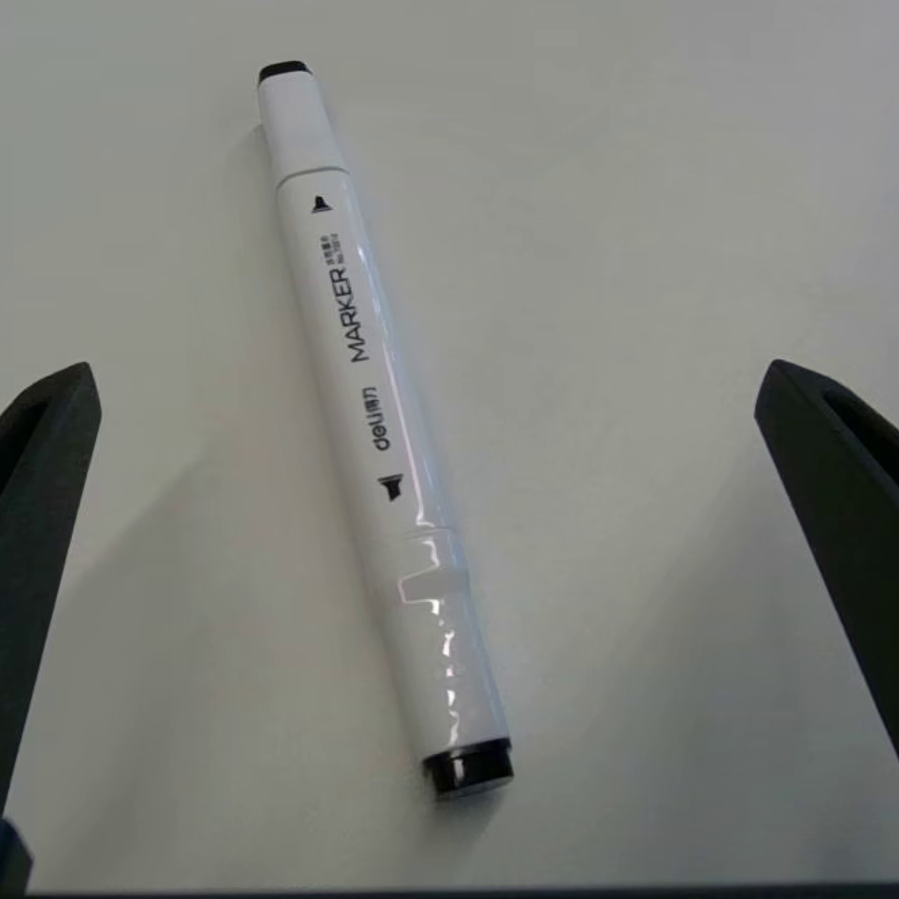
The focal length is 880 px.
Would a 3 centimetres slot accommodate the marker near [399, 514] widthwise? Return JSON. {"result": true}
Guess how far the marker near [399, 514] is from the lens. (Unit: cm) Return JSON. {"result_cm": 14}
